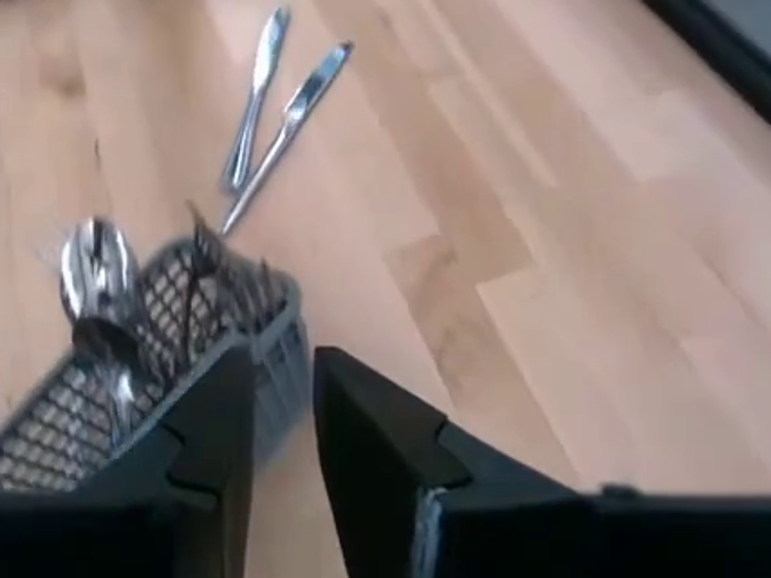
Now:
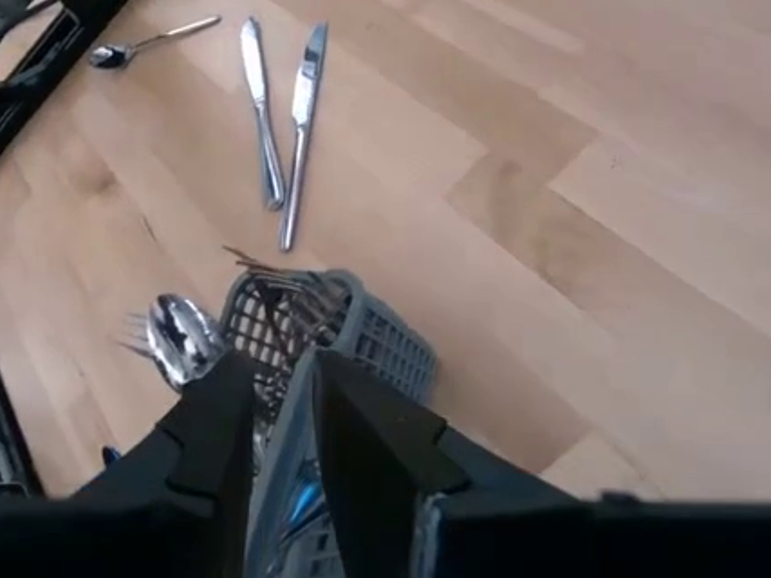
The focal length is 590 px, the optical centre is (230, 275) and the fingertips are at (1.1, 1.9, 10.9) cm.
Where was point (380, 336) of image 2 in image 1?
[289, 351]
